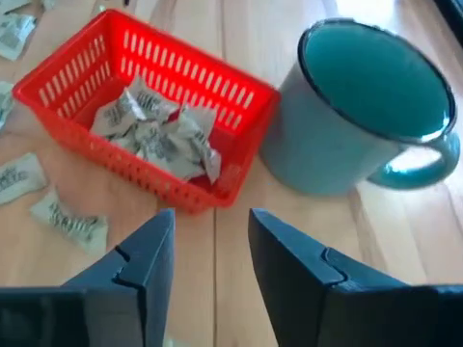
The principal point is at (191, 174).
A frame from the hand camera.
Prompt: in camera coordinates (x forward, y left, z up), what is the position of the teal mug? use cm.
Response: 25.8, -14.7, 5.5

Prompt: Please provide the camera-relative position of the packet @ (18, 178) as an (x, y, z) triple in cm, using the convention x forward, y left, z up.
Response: 21.6, 11.8, -0.5

